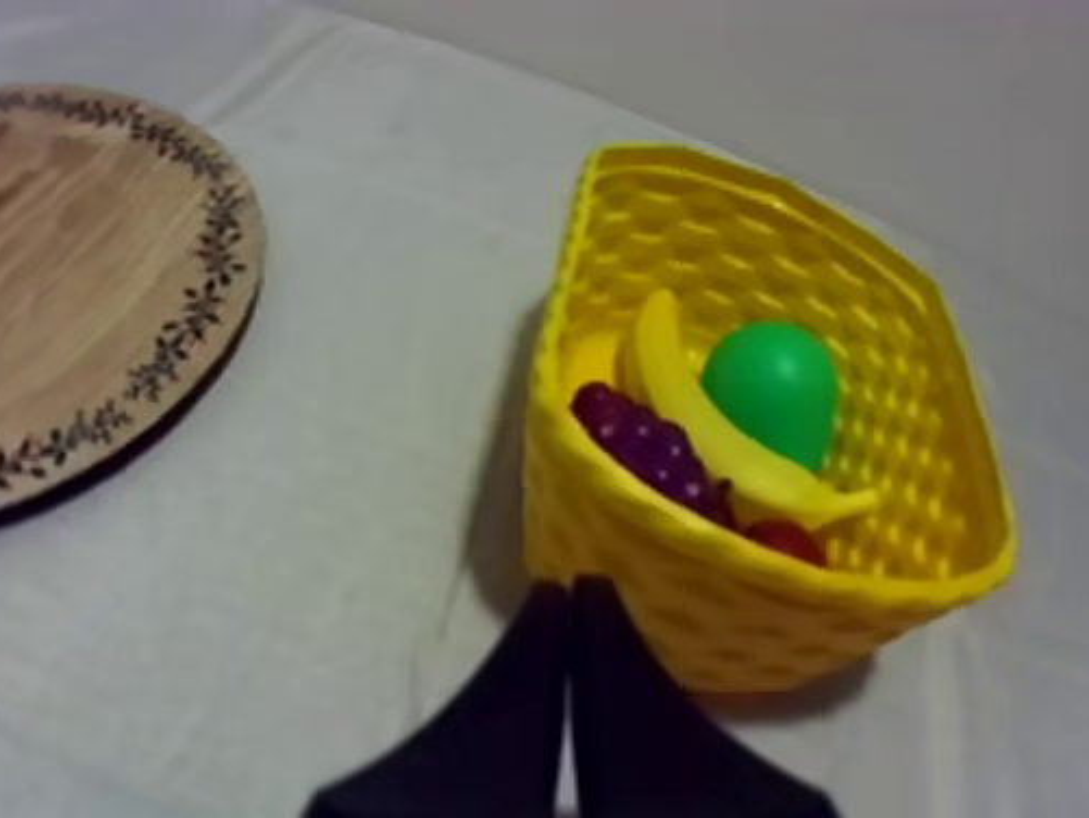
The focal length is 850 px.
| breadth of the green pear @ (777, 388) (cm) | 6.4 |
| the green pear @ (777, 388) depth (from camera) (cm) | 36.5 |
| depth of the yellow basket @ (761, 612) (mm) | 238 |
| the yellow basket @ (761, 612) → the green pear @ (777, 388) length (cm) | 14.7 |
